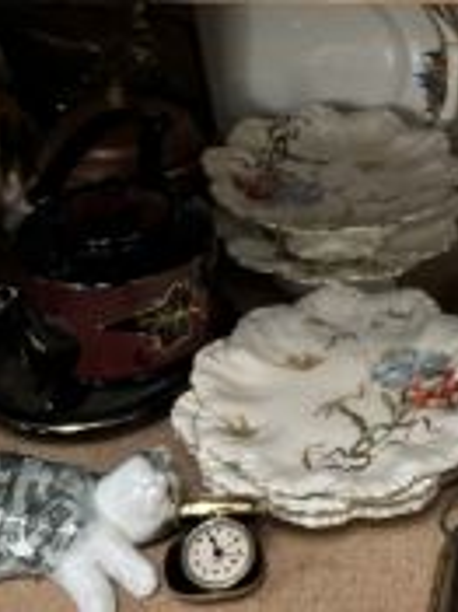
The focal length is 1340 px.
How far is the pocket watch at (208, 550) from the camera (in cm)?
73.0
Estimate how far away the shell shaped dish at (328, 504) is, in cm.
75.9
